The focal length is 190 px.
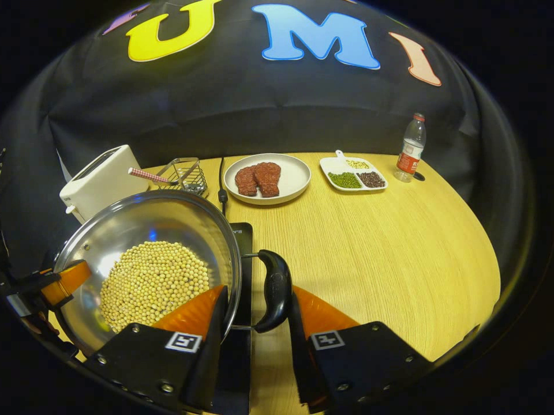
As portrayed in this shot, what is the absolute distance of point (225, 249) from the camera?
0.516ft

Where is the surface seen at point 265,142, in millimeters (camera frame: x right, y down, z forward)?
(-31, -222, 530)

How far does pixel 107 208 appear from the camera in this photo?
0.185 metres

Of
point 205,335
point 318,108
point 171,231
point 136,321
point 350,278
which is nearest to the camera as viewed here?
point 205,335

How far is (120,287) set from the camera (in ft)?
0.498

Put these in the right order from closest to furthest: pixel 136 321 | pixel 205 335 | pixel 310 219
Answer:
pixel 205 335 → pixel 136 321 → pixel 310 219

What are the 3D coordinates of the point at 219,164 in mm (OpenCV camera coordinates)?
(-169, -146, 517)

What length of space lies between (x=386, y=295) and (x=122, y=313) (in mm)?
356

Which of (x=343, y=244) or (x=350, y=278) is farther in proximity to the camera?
(x=343, y=244)

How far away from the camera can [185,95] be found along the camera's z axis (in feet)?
1.274

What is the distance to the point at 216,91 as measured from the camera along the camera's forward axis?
0.396 metres

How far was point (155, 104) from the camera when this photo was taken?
388mm

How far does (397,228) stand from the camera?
0.318 metres

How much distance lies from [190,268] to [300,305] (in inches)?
5.61

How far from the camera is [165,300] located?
0.504 feet

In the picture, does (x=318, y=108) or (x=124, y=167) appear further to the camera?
(x=318, y=108)

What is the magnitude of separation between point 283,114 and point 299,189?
27.2 centimetres

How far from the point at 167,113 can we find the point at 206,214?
481mm

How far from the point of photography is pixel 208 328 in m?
0.074

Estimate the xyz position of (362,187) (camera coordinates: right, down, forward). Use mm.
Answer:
(199, -53, 400)

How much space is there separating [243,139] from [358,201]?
1.227 feet

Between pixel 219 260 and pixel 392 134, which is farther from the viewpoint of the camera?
pixel 392 134

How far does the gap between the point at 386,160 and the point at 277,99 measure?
16.02 inches
